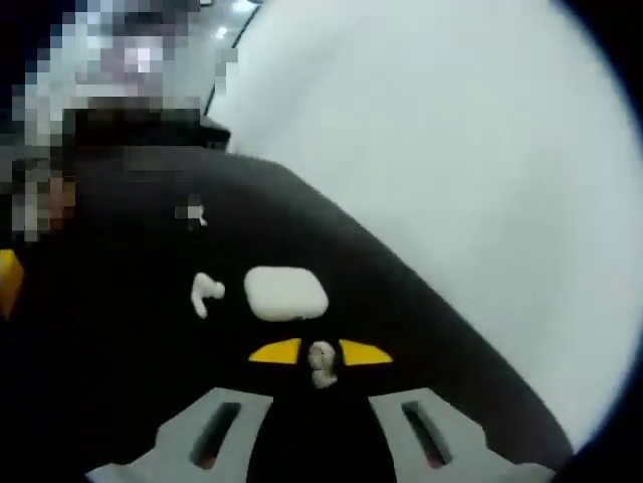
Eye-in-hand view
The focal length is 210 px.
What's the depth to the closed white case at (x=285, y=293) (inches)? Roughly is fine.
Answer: approximately 5 inches
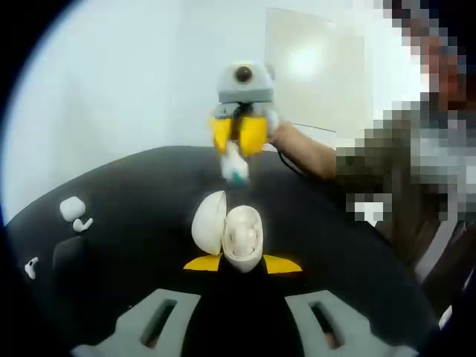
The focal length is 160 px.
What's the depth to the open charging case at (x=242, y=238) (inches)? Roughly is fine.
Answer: approximately 4 inches
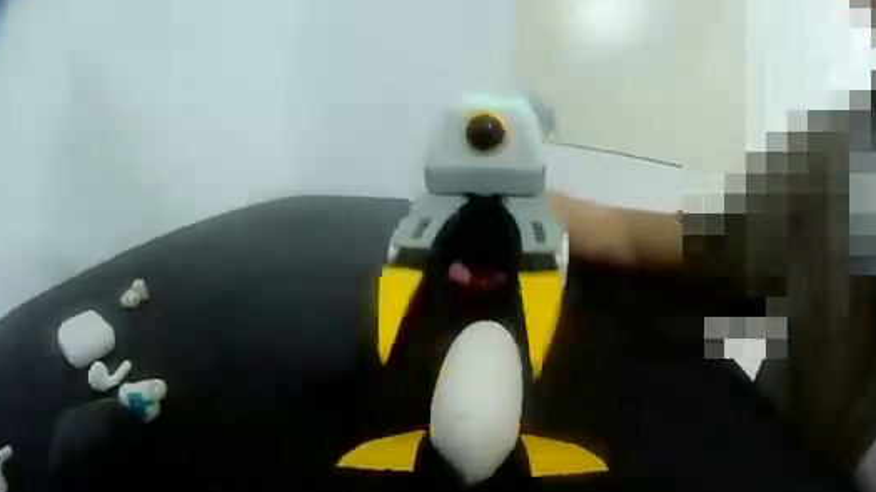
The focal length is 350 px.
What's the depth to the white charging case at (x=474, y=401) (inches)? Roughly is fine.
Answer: approximately 4 inches
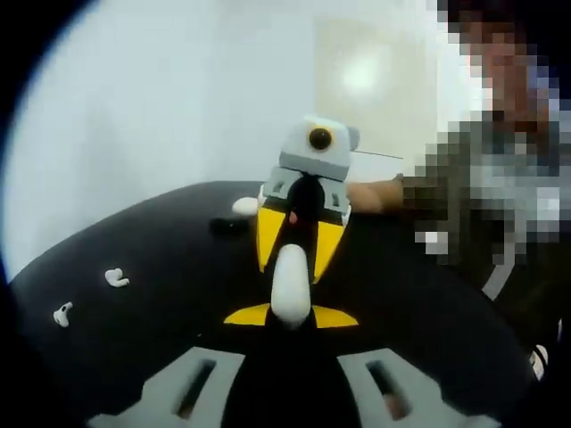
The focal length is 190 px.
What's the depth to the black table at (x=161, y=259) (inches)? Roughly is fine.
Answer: approximately 7 inches
